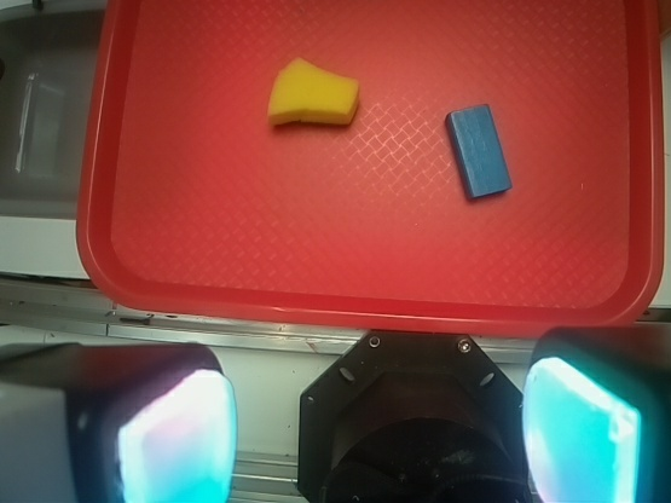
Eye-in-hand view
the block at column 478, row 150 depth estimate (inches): 10.7
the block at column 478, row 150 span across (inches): 1.3
